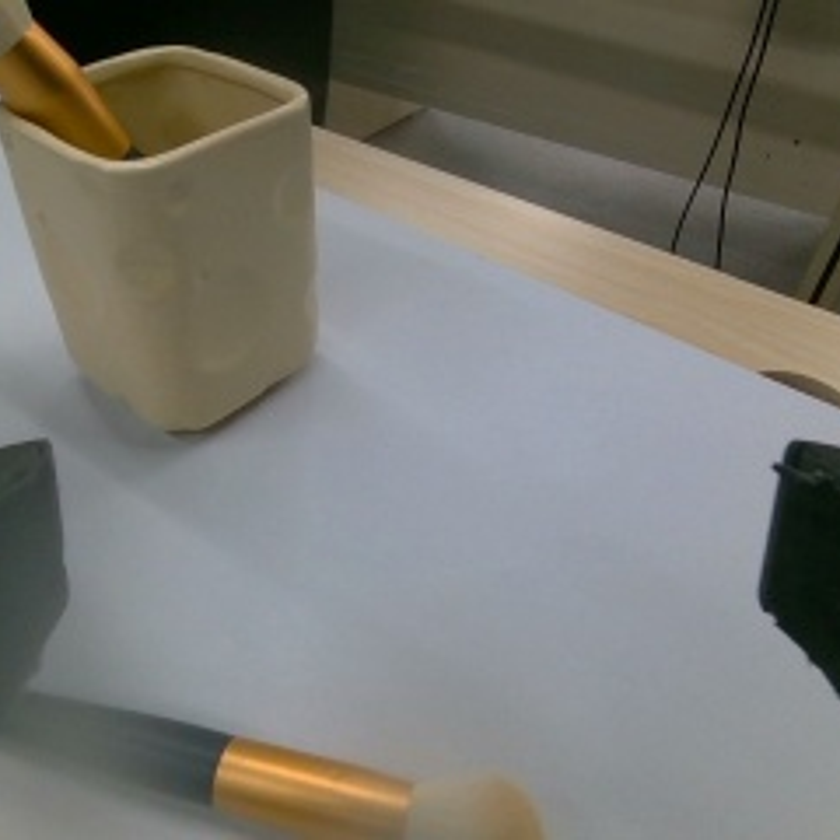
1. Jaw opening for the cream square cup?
My estimate is 9.9 cm.
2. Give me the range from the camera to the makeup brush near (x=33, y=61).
Looks like 22.3 cm.
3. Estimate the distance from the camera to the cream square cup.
Approximately 22.2 cm.
